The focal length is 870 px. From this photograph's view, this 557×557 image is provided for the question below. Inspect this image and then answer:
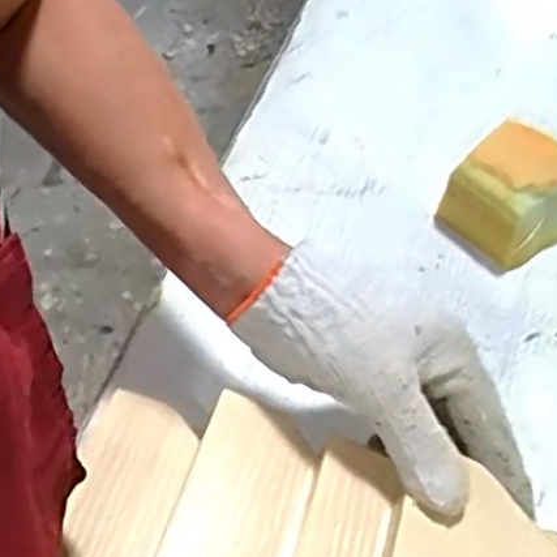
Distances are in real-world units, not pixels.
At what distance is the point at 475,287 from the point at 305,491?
194mm

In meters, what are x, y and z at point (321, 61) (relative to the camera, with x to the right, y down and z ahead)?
(0.032, -0.163, 0.648)

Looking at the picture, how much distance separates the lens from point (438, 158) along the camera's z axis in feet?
1.905

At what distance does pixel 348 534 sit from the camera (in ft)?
1.210

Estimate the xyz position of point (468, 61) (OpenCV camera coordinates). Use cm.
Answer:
(15.0, -17.0, 67.7)

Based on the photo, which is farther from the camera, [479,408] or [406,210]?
[406,210]

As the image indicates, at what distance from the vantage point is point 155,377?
48.5 centimetres

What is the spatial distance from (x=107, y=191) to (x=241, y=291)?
0.078m

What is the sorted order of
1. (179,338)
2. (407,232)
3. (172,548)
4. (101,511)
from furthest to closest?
1. (407,232)
2. (179,338)
3. (101,511)
4. (172,548)

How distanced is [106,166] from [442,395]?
7.00 inches

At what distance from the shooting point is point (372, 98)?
627 mm

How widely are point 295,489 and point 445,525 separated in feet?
0.208

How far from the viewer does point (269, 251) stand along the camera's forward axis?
37.8cm

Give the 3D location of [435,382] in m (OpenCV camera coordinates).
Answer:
(0.066, 0.044, 0.375)

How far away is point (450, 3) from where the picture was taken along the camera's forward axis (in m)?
0.721

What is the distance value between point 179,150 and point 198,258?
5.2cm

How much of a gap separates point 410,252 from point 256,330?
7.25 inches

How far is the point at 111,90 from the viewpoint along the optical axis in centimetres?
38.4

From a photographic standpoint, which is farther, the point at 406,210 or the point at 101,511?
the point at 406,210

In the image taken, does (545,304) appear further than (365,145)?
No

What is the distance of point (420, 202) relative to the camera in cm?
55.2

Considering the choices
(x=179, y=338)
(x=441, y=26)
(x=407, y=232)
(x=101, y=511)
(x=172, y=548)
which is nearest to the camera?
(x=172, y=548)

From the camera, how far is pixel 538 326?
0.504 m
